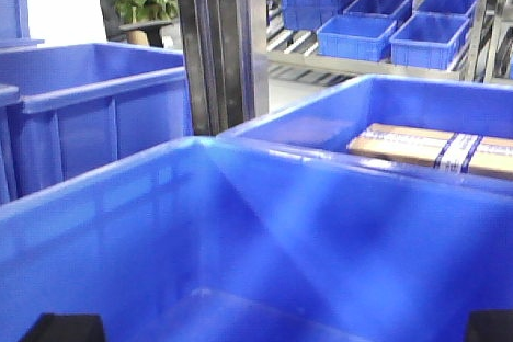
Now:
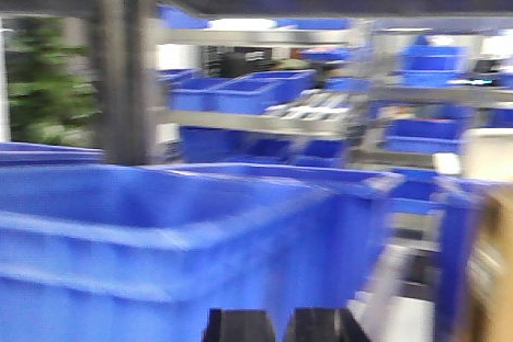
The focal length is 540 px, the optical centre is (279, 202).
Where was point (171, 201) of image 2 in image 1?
[284, 197]
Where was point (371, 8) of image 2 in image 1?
out of view
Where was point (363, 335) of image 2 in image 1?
on the gripper
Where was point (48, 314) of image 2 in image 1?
out of view
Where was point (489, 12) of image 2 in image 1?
out of view
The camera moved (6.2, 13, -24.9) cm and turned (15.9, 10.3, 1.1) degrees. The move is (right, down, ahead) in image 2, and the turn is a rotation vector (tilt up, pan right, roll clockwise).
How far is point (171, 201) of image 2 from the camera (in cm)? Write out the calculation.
Match in image 1: (284, 197)
Lens distortion: small
Without the rotation = (284, 197) rotated by (-15.9, -10.3, -1.1) degrees = (185, 353)
Parallax in y = 353 - 201 = 152 px
Pixels from centre = 353 - 202 = 151 px
Depth = (focal length * move down - pixels from centre * move ahead) / parallax = (540 * 13 - 151 * (-24.9)) / 152 = (7020 - (-3759.9)) / 152 = 10779.9 / 152 = 70.9 cm
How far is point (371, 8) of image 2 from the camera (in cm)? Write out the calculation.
Match in image 1: out of view, so can't triangulate
Estimated depth: about 96.6 cm
